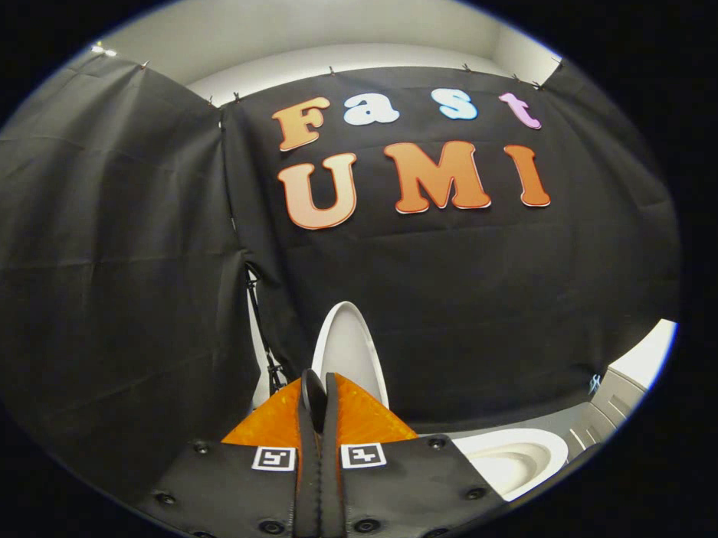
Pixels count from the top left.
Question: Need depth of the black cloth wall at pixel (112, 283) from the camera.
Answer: Roughly 43.5 centimetres from the viewpoint.

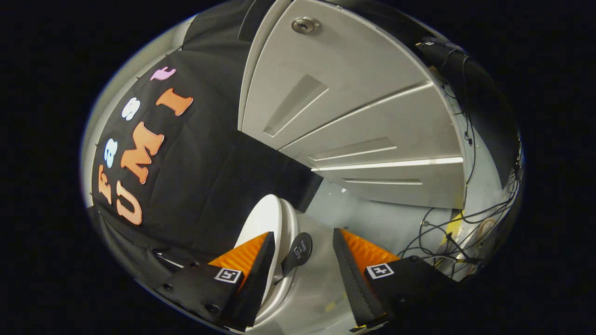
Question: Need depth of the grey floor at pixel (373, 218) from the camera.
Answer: Roughly 66.6 centimetres from the viewpoint.

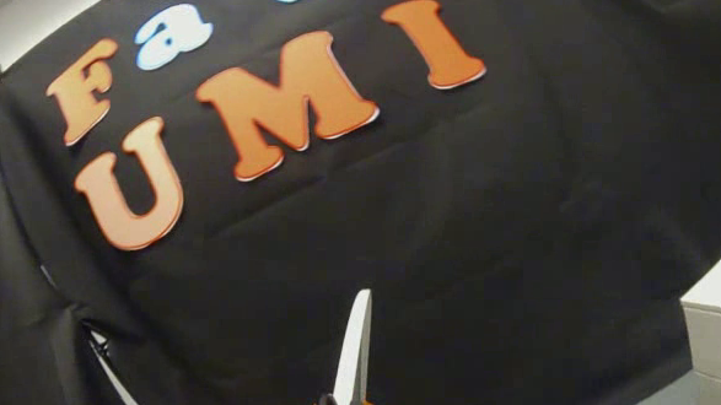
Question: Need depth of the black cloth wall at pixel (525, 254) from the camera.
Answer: Roughly 96.3 centimetres from the viewpoint.

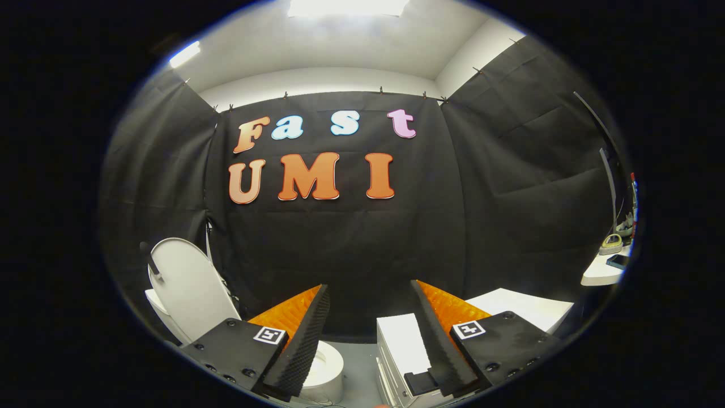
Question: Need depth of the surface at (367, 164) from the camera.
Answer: Roughly 111.7 centimetres from the viewpoint.

